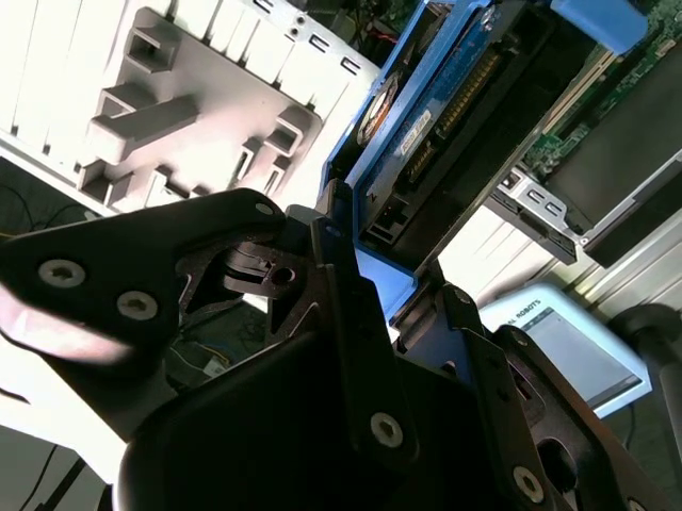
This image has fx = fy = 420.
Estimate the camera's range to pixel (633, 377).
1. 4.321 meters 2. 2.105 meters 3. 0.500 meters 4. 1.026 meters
3. 0.500 meters
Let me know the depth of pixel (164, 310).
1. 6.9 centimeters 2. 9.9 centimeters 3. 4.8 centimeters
1. 6.9 centimeters
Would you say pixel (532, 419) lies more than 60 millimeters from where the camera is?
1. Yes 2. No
1. Yes
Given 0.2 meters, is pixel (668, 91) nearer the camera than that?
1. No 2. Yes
1. No
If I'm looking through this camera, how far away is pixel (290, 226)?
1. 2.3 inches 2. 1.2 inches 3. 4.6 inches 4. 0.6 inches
3. 4.6 inches
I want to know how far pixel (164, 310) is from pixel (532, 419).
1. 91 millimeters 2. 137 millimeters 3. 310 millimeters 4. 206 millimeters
1. 91 millimeters
